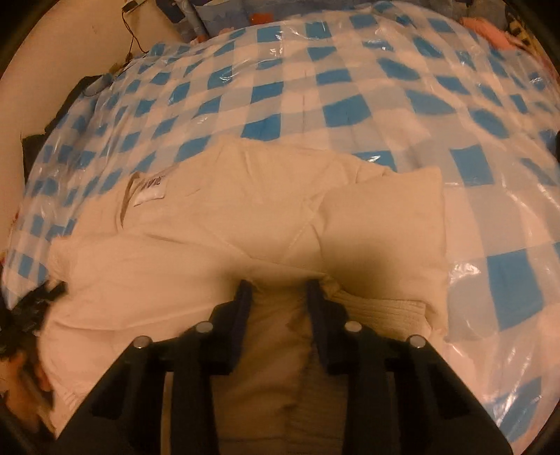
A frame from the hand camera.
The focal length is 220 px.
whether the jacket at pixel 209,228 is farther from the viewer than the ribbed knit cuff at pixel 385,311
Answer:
Yes.
